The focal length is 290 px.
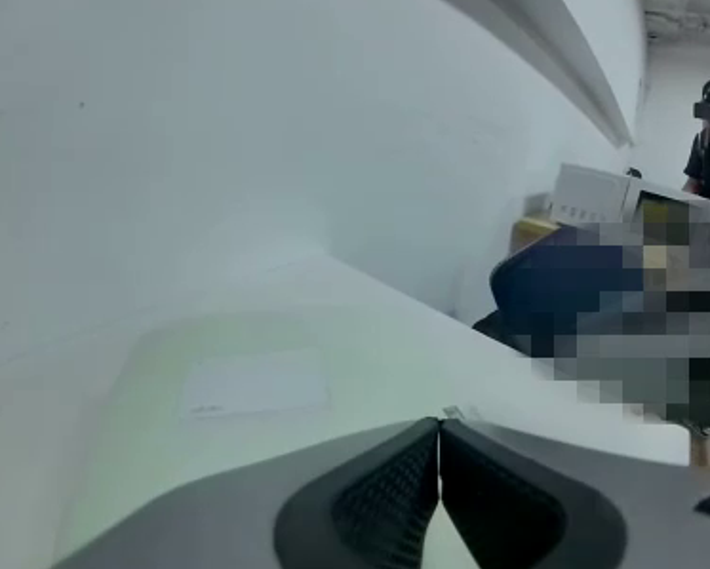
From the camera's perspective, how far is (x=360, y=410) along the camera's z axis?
0.794 ft

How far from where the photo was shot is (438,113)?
596mm

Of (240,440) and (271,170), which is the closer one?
(240,440)

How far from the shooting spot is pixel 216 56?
0.331 metres

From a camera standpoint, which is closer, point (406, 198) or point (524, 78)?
point (406, 198)

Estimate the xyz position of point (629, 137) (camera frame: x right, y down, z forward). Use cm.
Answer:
(292.5, -169.6, 204.1)

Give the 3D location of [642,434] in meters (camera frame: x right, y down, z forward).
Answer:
(0.252, 0.144, 0.160)

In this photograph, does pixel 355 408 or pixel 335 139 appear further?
pixel 335 139

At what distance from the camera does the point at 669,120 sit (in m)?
1.909

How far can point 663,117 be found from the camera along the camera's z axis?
1.954m

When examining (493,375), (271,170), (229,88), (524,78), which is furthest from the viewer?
(524,78)

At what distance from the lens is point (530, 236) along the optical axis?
39.93 inches

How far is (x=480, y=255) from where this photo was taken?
94.4 cm

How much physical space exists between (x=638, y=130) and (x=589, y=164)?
7.743 ft

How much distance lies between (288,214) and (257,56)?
250mm

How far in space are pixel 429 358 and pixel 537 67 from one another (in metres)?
1.157

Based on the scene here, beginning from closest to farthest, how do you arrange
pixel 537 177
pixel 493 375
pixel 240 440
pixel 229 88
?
pixel 240 440 < pixel 493 375 < pixel 229 88 < pixel 537 177

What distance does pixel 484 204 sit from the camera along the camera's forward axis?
33.39 inches

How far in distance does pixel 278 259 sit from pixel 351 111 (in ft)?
0.963

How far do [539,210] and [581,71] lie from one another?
0.763 metres

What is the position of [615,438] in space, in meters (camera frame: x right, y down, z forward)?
(0.220, 0.141, 0.167)

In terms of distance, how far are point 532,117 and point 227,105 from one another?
1.033m

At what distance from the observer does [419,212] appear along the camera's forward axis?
2.234ft
